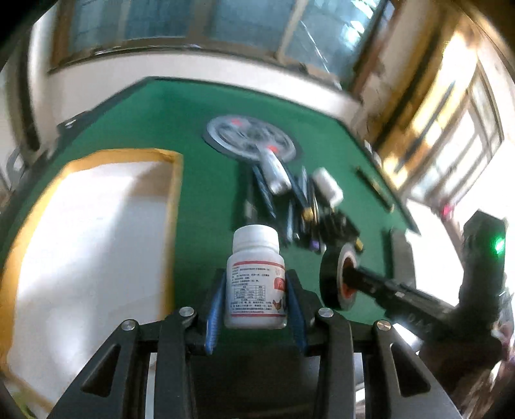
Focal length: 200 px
Q: For the white bottle at x=256, y=279, is its width over 4.9 centimeters?
A: no
Q: depth from camera for the white bottle at x=256, y=279
Roughly is fine. Tell me briefly.
A: It's roughly 10 centimeters from the lens.
Q: The black tape roll or the round grey disc at x=237, y=136, farther from camera? Tell me briefly.
A: the round grey disc
